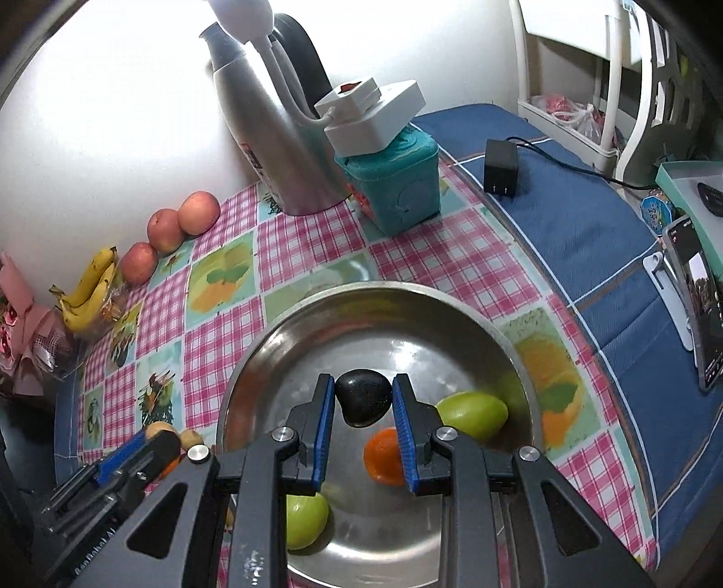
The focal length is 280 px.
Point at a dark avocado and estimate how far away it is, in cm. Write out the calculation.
Position in the image: (363, 397)
Opposite edges: (355, 369), (375, 423)
Size in pixels = √((375 - 355)² + (423 - 369)²) = 58 px
True size ≈ 2.6 cm
Distance = focal length · true size / size in pixels = 280 · 2.6 / 58 = 12.6 cm
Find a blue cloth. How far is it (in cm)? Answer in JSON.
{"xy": [583, 244], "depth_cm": 20.5}
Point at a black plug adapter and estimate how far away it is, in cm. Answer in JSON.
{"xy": [500, 174], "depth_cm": 23.6}
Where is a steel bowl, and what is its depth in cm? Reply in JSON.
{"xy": [253, 362], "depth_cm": 21.5}
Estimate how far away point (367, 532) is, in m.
0.155
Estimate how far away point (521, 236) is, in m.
0.230
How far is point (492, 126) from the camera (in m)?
0.330
